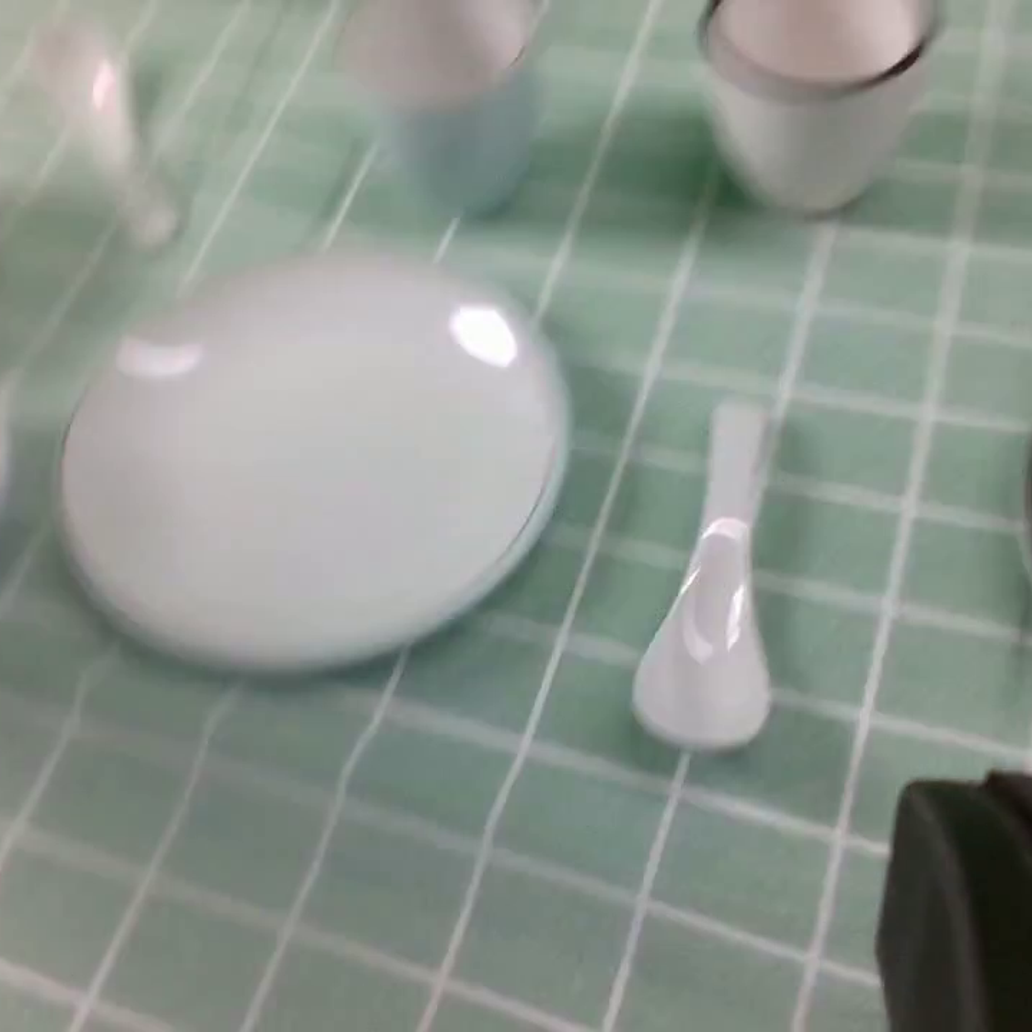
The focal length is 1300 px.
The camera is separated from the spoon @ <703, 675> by 39.2 centimeters.
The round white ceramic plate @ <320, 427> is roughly 17.9 centimeters across.
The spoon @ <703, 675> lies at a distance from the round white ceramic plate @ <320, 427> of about 16.8 centimeters.
